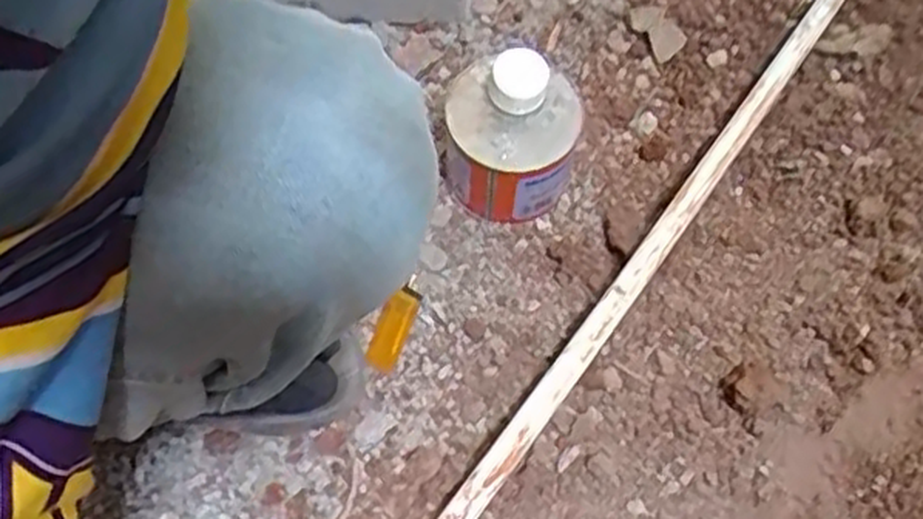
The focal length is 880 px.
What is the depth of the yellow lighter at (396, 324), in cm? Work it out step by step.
Edge pixels: (415, 276), (376, 370)
Actual span ≈ 7.6 cm
Span in pixels = √((415 − 376)² + (370 − 276)²) = 102 px
Distance = focal length × actual span ÷ span in pixels = 880 × 7.6 ÷ 102 = 65.6 cm
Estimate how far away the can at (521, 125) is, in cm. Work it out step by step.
Edge pixels: (513, 47), (513, 222)
Actual span ≈ 13.2 cm
Span in pixels = 222 − 47 = 175 px
Distance = focal length × actual span ÷ span in pixels = 880 × 13.2 ÷ 175 = 66.4 cm
